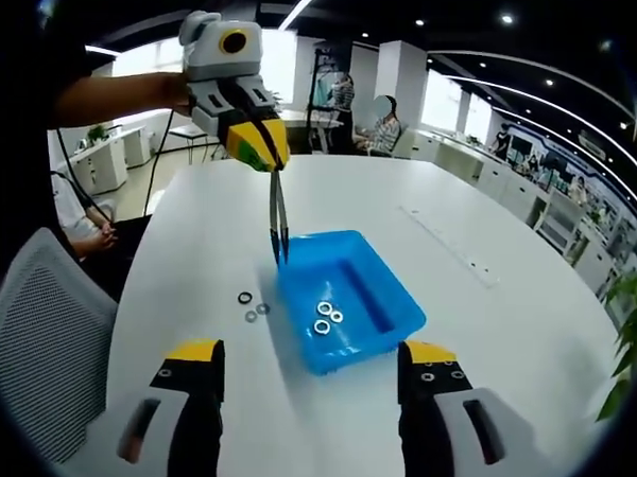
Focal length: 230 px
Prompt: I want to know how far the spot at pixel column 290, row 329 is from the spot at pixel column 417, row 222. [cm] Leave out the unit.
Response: 37.7

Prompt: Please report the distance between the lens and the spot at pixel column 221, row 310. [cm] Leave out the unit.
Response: 24.1

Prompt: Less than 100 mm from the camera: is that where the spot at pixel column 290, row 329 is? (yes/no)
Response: no

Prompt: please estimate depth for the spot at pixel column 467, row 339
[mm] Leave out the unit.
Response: 227

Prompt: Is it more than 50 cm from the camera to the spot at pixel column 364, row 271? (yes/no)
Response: no

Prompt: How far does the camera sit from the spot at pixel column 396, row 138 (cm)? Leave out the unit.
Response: 199.9

